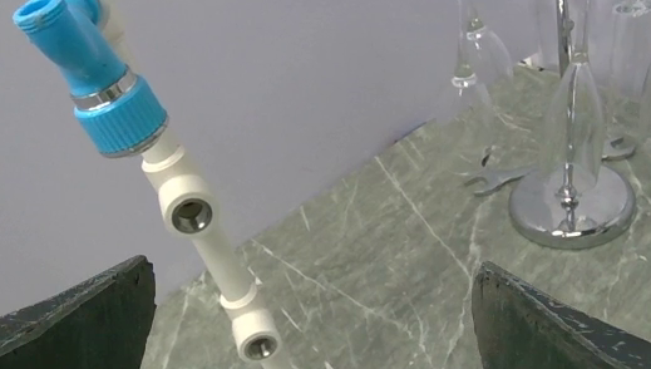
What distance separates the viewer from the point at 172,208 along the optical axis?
14.40 inches

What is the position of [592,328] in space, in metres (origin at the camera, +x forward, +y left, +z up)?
(0.094, -0.048, -0.026)

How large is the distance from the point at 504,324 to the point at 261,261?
678mm

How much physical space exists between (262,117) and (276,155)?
0.209 ft

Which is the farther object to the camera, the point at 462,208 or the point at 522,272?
the point at 462,208

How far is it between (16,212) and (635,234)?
0.73m

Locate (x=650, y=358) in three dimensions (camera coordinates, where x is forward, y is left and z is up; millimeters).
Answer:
(80, -50, -27)

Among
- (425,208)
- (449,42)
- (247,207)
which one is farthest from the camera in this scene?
(449,42)

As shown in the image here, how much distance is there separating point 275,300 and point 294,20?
14.83 inches

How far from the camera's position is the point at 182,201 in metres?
0.37

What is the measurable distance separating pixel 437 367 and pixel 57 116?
51.7cm

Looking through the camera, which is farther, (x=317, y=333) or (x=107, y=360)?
(x=317, y=333)

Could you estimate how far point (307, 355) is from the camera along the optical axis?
0.62m

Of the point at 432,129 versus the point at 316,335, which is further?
the point at 432,129

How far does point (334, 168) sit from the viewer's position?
87.2cm

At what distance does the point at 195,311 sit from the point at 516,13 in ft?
2.38

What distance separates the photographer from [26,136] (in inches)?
24.88

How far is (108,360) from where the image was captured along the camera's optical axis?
11.7 centimetres

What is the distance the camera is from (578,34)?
0.50 m

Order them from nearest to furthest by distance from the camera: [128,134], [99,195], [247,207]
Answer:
1. [128,134]
2. [99,195]
3. [247,207]

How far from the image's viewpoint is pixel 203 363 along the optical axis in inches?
26.22

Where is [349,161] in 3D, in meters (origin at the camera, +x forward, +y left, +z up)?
(0.883, -0.039, 0.037)

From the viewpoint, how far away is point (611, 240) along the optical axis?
0.61 meters
